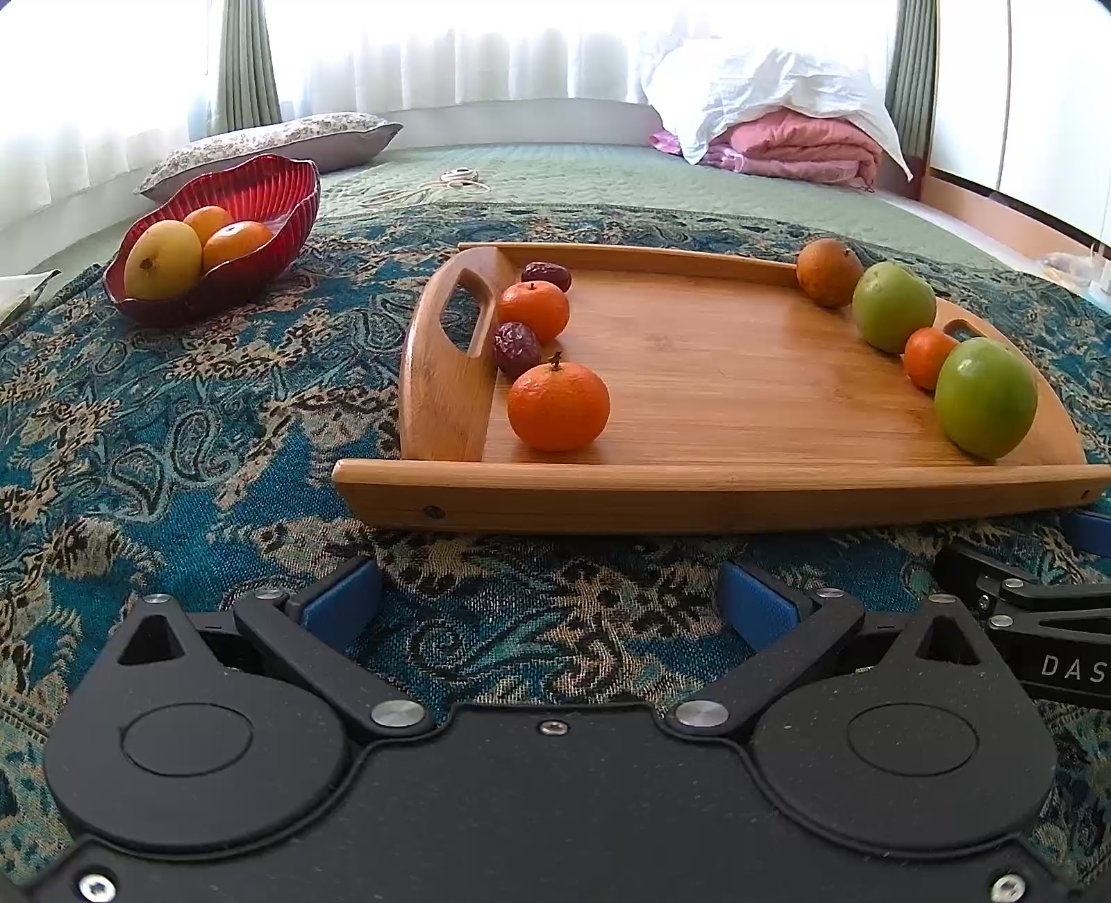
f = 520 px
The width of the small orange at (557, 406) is 3.6 cm.
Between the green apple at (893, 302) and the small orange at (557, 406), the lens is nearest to the small orange.
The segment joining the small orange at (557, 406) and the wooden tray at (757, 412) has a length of 9.8 cm.
